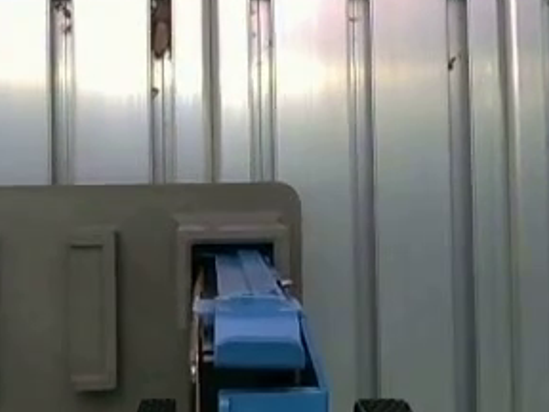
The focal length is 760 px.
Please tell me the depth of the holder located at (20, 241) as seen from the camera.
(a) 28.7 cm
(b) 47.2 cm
a
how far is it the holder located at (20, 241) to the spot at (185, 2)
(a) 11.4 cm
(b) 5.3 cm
a
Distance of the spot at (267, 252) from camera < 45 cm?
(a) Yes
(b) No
a
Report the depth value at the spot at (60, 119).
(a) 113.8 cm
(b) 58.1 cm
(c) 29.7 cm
c
